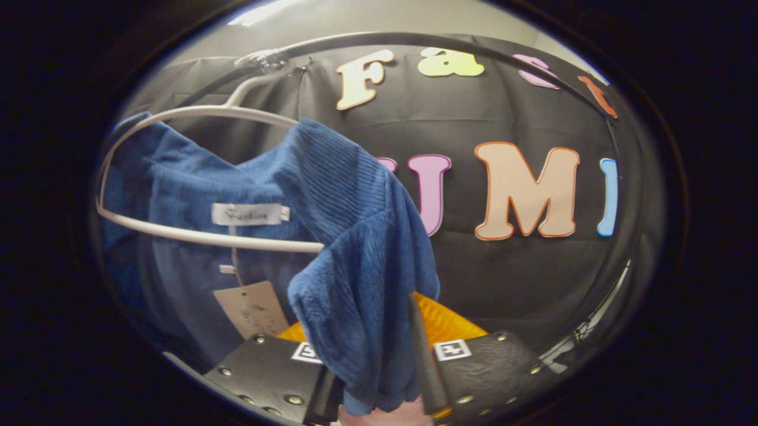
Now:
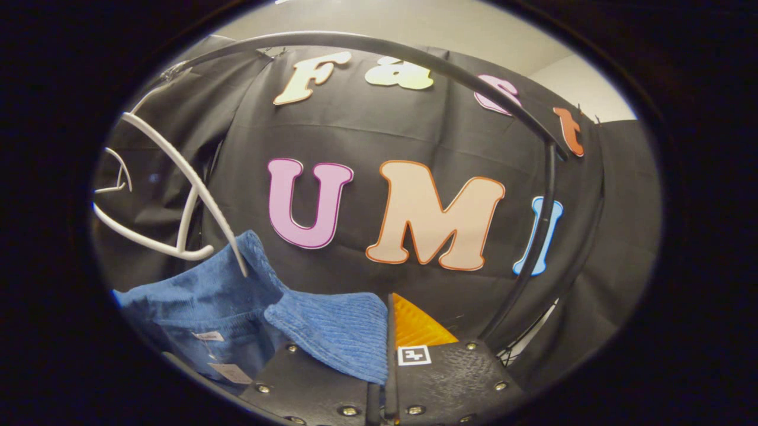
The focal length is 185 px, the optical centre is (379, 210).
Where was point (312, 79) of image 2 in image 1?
[368, 80]
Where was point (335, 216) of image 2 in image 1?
[440, 203]
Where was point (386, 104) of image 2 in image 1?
[454, 92]
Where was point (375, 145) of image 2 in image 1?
[461, 132]
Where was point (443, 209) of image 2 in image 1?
[536, 181]
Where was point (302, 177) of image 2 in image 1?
[398, 172]
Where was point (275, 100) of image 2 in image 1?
[338, 106]
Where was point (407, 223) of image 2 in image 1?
[509, 199]
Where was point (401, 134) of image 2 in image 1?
[480, 117]
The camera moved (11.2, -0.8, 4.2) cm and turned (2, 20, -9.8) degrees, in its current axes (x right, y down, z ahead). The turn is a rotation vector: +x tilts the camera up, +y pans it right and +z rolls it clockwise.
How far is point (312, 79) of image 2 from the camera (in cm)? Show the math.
Match in image 1: (368, 80)
Lens distortion: too large to triangulate
Depth by eye ≈ 50.0 cm
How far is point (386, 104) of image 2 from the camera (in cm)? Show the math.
Match in image 1: (454, 92)
Lens distortion: too large to triangulate
Depth by eye ≈ 47.0 cm
